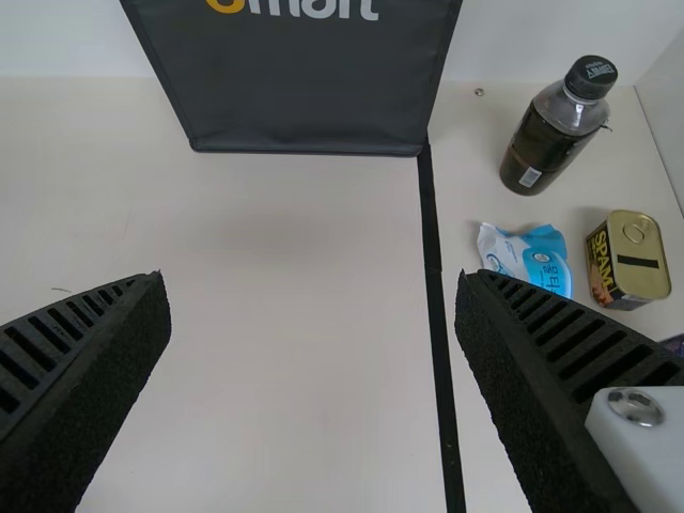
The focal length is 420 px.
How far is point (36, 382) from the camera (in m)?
0.07
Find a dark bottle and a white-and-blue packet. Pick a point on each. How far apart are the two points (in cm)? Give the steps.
Dark bottle: pixel (550, 134), depth ~ 43.5 cm
White-and-blue packet: pixel (526, 257), depth ~ 43.2 cm
Gap in the image plane ~ 13.1 cm
Depth gap = 43.5 - 43.2 = 0.3 cm
Total distance = sqrt(gap in the image plane**2 + depth gap**2) = sqrt(13.1**2 + 0.3**2) = 13.1 cm
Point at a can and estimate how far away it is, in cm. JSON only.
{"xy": [628, 260], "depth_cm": 44.3}
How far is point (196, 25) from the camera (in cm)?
37.7
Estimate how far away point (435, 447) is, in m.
0.40
